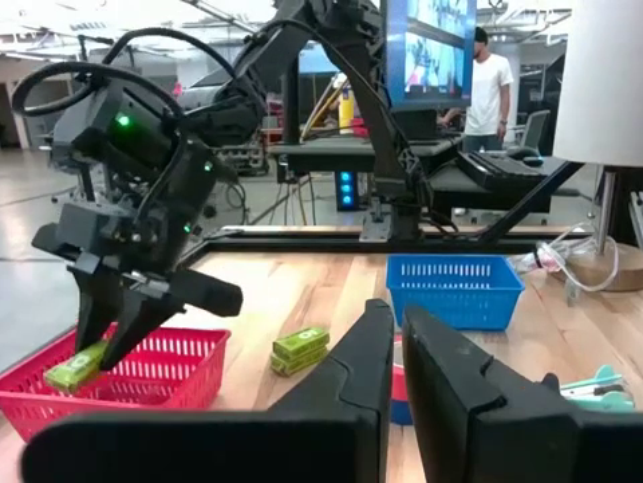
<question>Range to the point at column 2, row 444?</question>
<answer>14.6 inches</answer>
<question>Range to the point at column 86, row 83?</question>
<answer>13.7 inches</answer>
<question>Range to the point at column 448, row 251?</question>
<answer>30.4 inches</answer>
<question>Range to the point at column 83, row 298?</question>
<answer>15.1 inches</answer>
